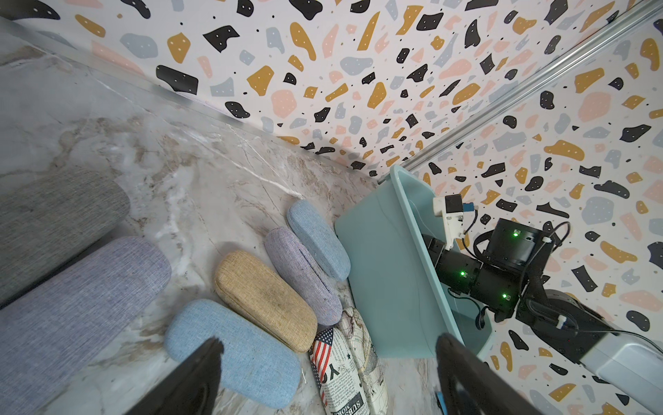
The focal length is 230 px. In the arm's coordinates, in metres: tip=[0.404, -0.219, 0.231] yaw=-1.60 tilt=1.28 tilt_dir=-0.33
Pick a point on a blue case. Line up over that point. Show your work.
Blue case: pixel (233, 344)
Where the gripper would land: (165, 389)
Error right in the picture ≈ 0.042 m
Error up in the picture ≈ 0.035 m
Picture right, in the arm's axes = (cos(yaw), sin(yaw)) = (cos(-1.60), sin(-1.60)) = (-0.029, -1.000)
Picture up, in the arm's axes = (-sin(yaw), cos(yaw)) = (1.000, -0.029)
Move = error right * picture right + error up * picture up = 0.042 * (-0.029, -1.000) + 0.035 * (1.000, -0.029) = (0.034, -0.043) m
Target = tip + move = (0.404, -0.219) + (0.034, -0.043) = (0.438, -0.262) m
Distance to move = sqrt(0.034^2 + (-0.043)^2) = 0.055 m
Already lined up (within 0.02 m)? 0.055 >= 0.02, so no
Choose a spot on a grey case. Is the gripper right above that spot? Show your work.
Grey case: pixel (54, 222)
Where the gripper would land: (165, 389)
Error right in the picture ≈ -0.128 m
Error up in the picture ≈ 0.091 m
Picture right, in the arm's axes = (cos(yaw), sin(yaw)) = (cos(-1.60), sin(-1.60)) = (-0.029, -1.000)
Picture up, in the arm's axes = (-sin(yaw), cos(yaw)) = (1.000, -0.029)
Move = error right * picture right + error up * picture up = -0.128 * (-0.029, -1.000) + 0.091 * (1.000, -0.029) = (0.095, 0.125) m
Target = tip + move = (0.404, -0.219) + (0.095, 0.125) = (0.499, -0.094) m
Distance to move = sqrt(0.095^2 + 0.125^2) = 0.157 m
Lined up (within 0.02 m)? 0.157 >= 0.02, so no
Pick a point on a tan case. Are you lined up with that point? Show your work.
Tan case: pixel (265, 298)
Where the gripper would land: (165, 389)
Error right in the picture ≈ 0.067 m
Error up in the picture ≈ 0.087 m
Picture right, in the arm's axes = (cos(yaw), sin(yaw)) = (cos(-1.60), sin(-1.60)) = (-0.029, -1.000)
Picture up, in the arm's axes = (-sin(yaw), cos(yaw)) = (1.000, -0.029)
Move = error right * picture right + error up * picture up = 0.067 * (-0.029, -1.000) + 0.087 * (1.000, -0.029) = (0.085, -0.070) m
Target = tip + move = (0.404, -0.219) + (0.085, -0.070) = (0.489, -0.289) m
Distance to move = sqrt(0.085^2 + (-0.070)^2) = 0.110 m
Lined up (within 0.02 m)? 0.110 >= 0.02, so no
